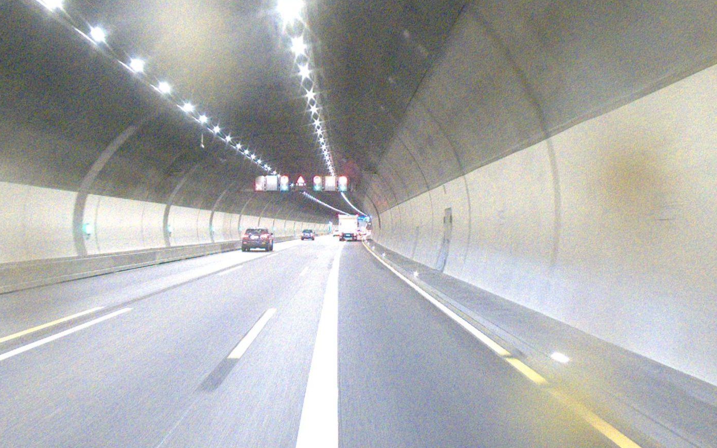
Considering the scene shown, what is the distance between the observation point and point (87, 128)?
35673mm

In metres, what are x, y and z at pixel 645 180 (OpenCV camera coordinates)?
(3.64, -0.53, 10.50)

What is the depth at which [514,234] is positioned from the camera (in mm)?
18388

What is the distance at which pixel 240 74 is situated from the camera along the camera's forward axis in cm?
3759

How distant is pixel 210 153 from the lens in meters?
60.1

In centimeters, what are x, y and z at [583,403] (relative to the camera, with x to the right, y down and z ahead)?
(205, 156, 754)

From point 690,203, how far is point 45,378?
7194 mm

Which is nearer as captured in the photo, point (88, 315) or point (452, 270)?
point (88, 315)

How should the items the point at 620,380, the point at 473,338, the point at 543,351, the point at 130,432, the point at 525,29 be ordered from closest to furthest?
1. the point at 130,432
2. the point at 620,380
3. the point at 543,351
4. the point at 473,338
5. the point at 525,29

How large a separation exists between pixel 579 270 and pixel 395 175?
3326 centimetres

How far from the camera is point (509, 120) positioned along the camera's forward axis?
666 inches

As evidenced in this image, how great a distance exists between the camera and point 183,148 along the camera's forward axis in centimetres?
5281

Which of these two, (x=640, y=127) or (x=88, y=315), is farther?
(x=88, y=315)

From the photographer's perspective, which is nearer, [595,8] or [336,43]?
[595,8]

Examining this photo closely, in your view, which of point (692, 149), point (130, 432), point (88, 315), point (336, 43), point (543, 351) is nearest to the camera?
point (130, 432)

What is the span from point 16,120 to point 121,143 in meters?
12.5

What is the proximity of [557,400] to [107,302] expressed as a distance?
11982mm

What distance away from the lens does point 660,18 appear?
8922 millimetres

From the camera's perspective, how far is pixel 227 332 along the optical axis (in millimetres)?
12348

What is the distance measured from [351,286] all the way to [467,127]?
5019 millimetres

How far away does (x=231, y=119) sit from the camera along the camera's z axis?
51333 millimetres

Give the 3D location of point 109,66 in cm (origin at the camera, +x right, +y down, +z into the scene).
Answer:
(-927, -558, 3082)

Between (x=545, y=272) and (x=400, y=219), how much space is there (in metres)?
39.0
